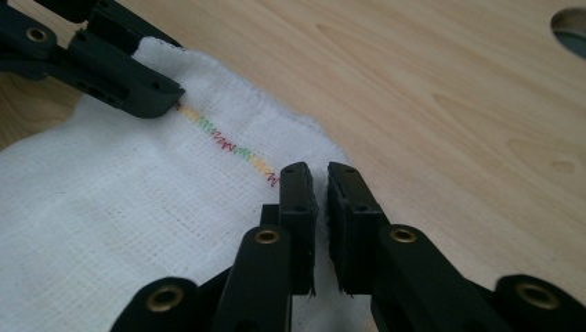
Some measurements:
the camera and the cloth at (x=125, y=208) more than 43 millimeters apart? (yes/no) Answer: yes
Check if the surface at (x=360, y=121) is closer to camera than the surface at (x=97, y=50). (yes/no) Answer: no
How far away does the surface at (x=495, y=115) sit from the point where this was shot? Use millimeters. Answer: 145 millimeters
Which is nearer in depth, the surface at (x=159, y=91) or the surface at (x=231, y=119)? Answer: the surface at (x=159, y=91)
Which one is deeper in the image, the surface at (x=133, y=86) or the surface at (x=123, y=271)? Answer: the surface at (x=133, y=86)
So how far is the surface at (x=231, y=119) from the cloth at (x=125, y=208)? Use millimeters. Answer: 50 millimeters
